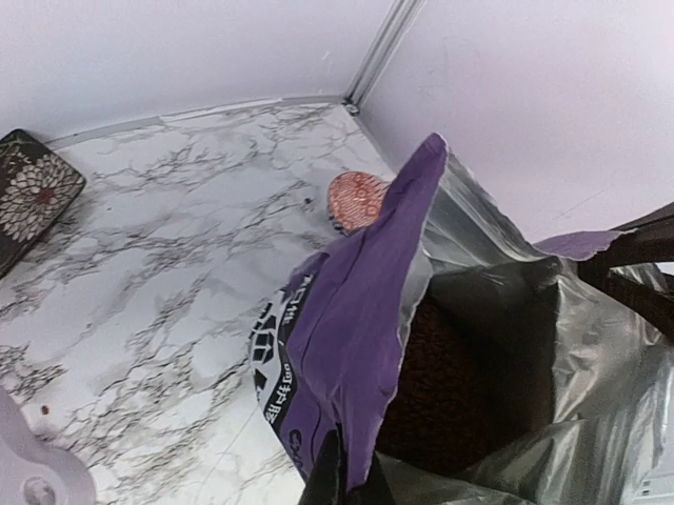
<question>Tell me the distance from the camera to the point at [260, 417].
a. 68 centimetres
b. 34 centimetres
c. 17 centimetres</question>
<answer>b</answer>
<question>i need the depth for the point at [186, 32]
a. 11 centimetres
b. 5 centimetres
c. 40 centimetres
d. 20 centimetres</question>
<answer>c</answer>
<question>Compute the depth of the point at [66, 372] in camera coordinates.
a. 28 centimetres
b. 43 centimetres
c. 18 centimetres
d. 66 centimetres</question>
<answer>a</answer>
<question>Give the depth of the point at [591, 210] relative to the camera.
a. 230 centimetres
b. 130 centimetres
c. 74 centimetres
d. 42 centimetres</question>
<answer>d</answer>
